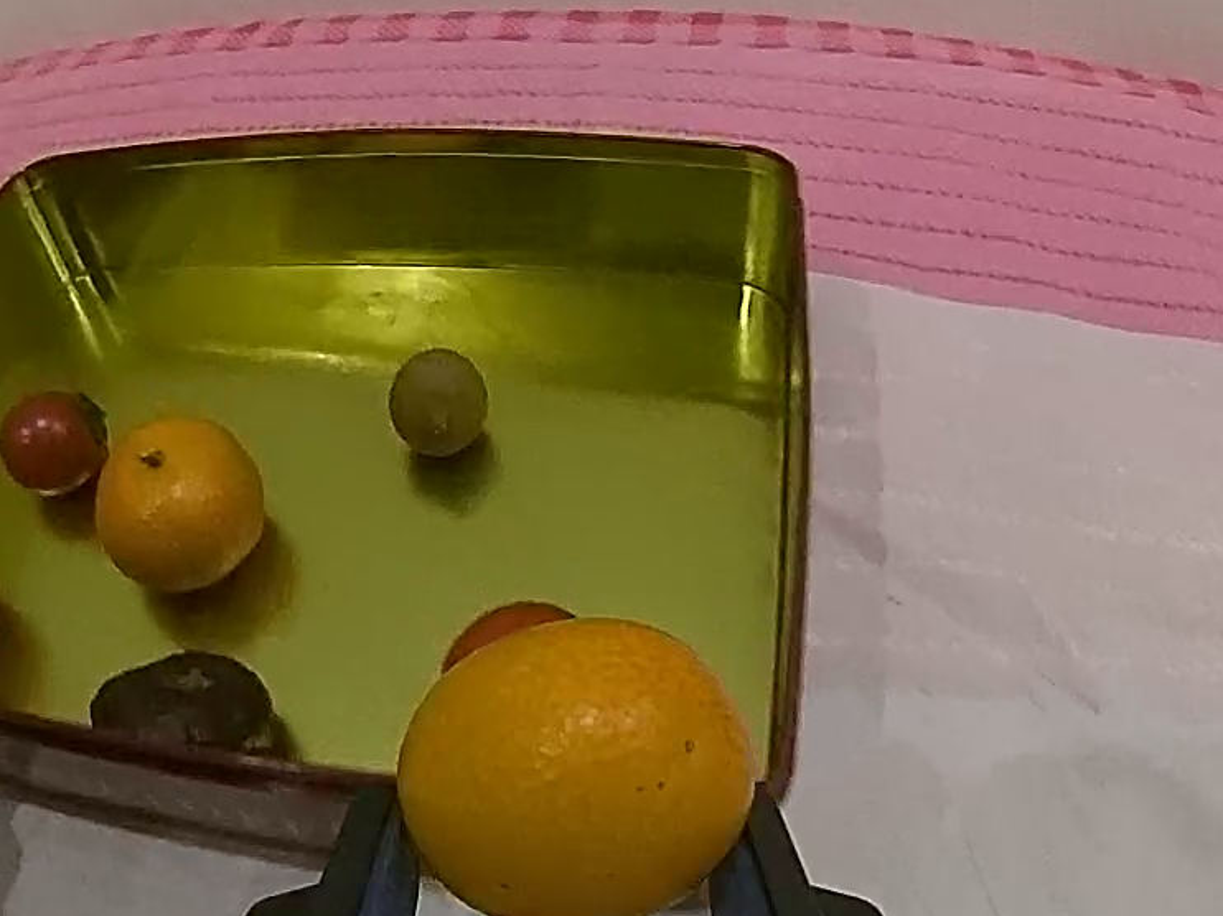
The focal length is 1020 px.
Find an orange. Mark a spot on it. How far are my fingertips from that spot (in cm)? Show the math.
Where the fingertips would meet: at (566, 831), depth ~ 12.9 cm
Orange: at (571, 775), depth ~ 9.7 cm
Forward = object depth - fingertip depth = 9.7 - 12.9 = -3.2 cm
Right of the fingertips ~ 0.0 cm
Down from the fingertips ~ -1.5 cm
Distance = sqrt(forward**2 + right**2 + down**2) = sqrt((-3.2)**2 + 0.0**2 + (-1.5)**2) = 3.5 cm
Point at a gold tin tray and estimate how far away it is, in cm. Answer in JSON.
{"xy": [251, 284], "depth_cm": 29.8}
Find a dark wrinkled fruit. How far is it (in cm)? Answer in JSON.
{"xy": [187, 701], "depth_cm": 19.0}
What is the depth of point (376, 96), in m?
0.36
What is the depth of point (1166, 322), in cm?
26.6
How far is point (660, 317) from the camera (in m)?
0.28
